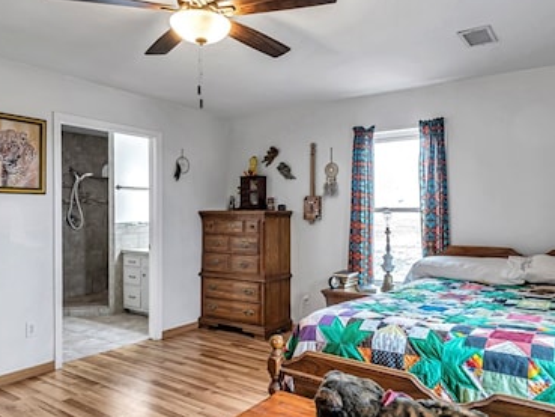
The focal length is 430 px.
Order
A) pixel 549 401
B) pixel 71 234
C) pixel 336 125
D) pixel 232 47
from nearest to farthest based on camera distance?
1. pixel 549 401
2. pixel 232 47
3. pixel 336 125
4. pixel 71 234

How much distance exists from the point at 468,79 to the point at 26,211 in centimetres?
392

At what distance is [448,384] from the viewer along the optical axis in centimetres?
178

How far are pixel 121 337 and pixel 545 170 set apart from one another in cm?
439

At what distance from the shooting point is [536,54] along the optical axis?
310 centimetres

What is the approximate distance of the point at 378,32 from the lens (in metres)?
2.79

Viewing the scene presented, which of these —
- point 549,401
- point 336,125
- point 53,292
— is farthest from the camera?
point 336,125

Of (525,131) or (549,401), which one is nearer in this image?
(549,401)

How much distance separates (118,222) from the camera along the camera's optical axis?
235 inches

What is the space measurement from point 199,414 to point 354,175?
2.56 meters

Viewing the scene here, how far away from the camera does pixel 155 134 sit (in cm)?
464

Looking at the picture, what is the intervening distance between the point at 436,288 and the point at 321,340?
3.98 feet

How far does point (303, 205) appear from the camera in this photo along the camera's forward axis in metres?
4.81

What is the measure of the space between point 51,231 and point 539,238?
4.08 metres

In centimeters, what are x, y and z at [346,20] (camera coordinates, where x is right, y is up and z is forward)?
(44, 116, 263)

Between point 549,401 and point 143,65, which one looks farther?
point 143,65

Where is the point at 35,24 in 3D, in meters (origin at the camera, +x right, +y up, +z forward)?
(-1.50, 1.15, 2.85)

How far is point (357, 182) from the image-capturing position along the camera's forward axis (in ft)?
14.1

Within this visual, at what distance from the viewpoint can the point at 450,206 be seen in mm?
3832

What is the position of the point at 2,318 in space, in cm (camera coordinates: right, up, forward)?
(-210, -85, 355)

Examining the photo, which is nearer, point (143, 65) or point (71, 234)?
point (143, 65)

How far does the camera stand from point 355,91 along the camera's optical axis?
419 centimetres

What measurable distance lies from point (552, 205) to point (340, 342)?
2.38 m
